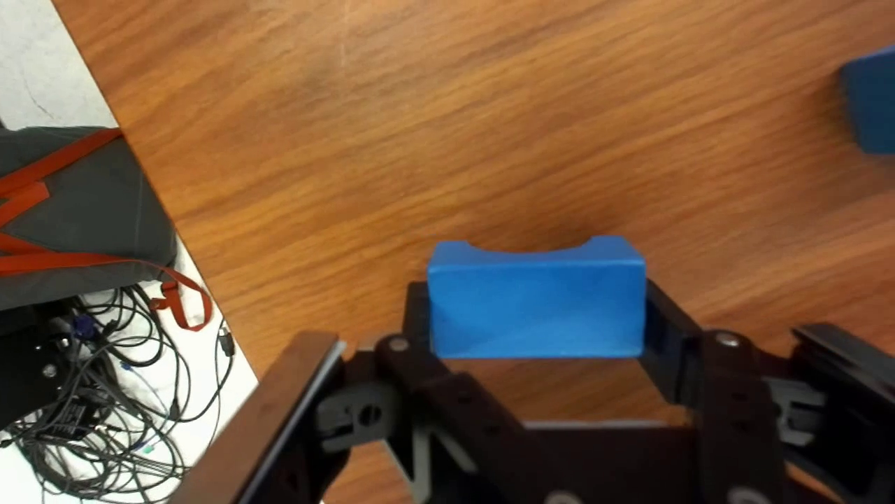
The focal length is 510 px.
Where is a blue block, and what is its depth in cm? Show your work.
Position in the image: (545, 305)
Edge pixels: (429, 298), (645, 296)
Size in the image = √((645 − 429)² + (298 − 296)²) = 216 px
Actual size ≈ 6.2 cm
Depth = focal length × actual size ÷ size in the image = 510 × 6.2 ÷ 216 = 14.6 cm
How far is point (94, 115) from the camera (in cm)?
99.7
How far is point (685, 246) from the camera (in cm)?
18.2
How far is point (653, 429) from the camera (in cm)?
9.5
